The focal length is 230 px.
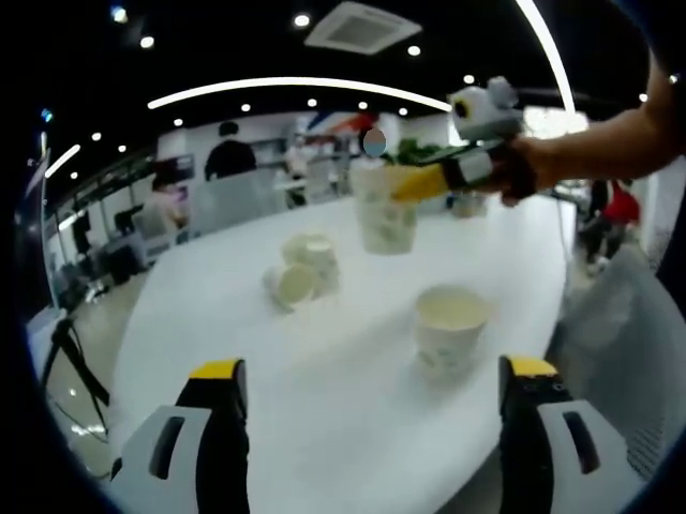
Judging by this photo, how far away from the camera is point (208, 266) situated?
56.0 cm

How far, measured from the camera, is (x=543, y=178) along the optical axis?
0.208m

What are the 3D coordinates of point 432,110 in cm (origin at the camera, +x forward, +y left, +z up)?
(515.4, -184.8, 426.2)

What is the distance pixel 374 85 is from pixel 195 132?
387.3 centimetres

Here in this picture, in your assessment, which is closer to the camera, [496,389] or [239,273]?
[496,389]

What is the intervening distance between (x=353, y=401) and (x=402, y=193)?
0.685 ft

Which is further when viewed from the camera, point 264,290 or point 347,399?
point 264,290

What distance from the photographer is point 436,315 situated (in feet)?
0.644

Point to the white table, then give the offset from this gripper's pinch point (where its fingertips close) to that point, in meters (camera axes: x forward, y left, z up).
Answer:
[321, 364], offset (0.130, 0.053, -0.073)

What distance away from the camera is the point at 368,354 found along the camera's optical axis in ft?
0.869

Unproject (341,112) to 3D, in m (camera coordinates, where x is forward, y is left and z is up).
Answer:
(5.017, 0.656, 3.935)

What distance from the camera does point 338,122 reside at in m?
5.072

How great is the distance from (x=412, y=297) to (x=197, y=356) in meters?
0.360

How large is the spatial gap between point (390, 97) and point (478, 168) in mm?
7268

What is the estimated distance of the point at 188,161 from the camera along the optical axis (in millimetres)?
2022

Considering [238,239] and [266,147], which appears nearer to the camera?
[238,239]

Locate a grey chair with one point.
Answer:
(622, 321)

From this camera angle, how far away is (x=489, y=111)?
17.4 centimetres

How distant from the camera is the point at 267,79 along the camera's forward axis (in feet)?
8.397
